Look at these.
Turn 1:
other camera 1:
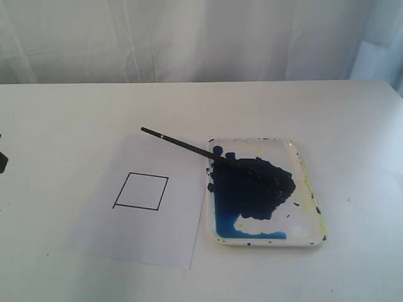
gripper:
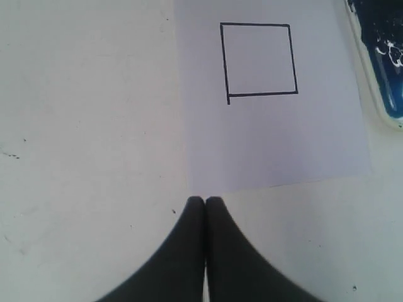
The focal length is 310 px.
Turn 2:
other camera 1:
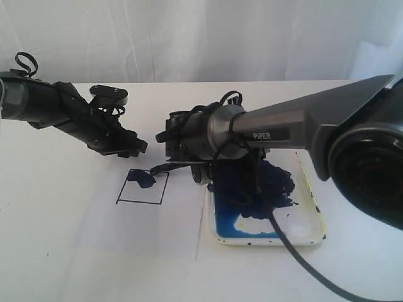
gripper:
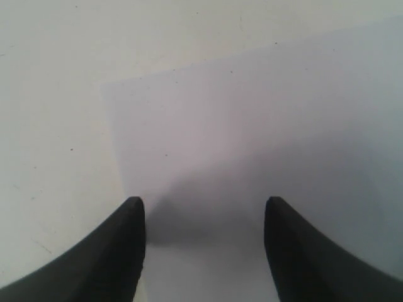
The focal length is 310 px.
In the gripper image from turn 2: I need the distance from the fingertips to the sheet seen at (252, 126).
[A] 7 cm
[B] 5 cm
B
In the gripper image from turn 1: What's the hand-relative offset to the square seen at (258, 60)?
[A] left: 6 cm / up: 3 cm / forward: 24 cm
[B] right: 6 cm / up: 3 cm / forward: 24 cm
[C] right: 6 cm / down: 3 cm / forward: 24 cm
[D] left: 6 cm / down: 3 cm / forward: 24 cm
B
